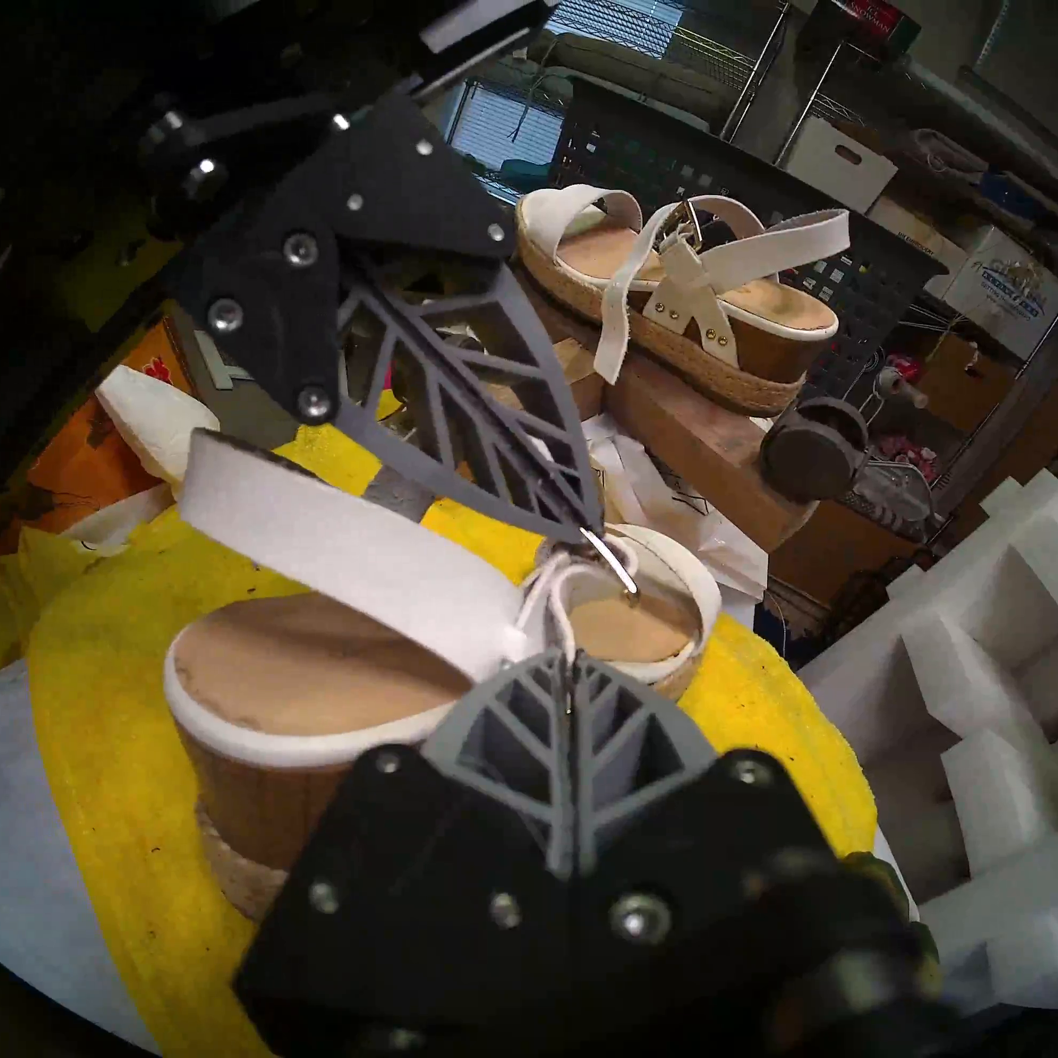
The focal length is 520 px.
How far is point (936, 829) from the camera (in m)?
0.789
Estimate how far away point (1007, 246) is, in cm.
147.4
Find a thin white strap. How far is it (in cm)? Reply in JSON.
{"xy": [252, 501], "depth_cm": 8.4}
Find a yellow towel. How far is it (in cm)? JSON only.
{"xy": [119, 773], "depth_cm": 11.3}
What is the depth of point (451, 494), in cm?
9.9
